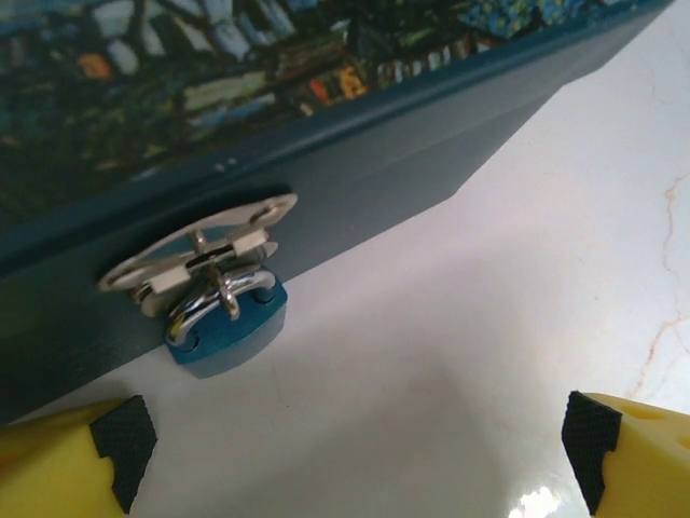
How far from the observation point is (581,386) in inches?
4.83

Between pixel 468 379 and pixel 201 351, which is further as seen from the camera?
pixel 468 379

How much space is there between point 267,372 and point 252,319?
0.03 metres

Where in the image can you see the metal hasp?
(199, 250)

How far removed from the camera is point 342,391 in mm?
108

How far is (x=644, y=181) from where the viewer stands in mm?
152

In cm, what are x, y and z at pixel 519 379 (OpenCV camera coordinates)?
(4.9, 3.4, 11.9)

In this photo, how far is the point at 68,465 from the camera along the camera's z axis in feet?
0.23

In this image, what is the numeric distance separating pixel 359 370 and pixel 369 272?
27 mm

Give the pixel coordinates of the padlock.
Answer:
[221, 315]

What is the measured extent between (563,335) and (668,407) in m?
0.04

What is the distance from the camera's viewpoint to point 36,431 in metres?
0.07

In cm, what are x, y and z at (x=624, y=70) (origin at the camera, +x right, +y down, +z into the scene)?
(11.1, -7.5, 16.7)

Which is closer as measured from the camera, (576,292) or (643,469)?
(643,469)

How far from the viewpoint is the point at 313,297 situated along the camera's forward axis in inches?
4.49

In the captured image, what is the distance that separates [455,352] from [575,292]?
46 millimetres

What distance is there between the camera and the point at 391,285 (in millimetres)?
120

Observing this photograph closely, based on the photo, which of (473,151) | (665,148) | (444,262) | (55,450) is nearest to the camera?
(55,450)

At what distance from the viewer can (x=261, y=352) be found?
107mm
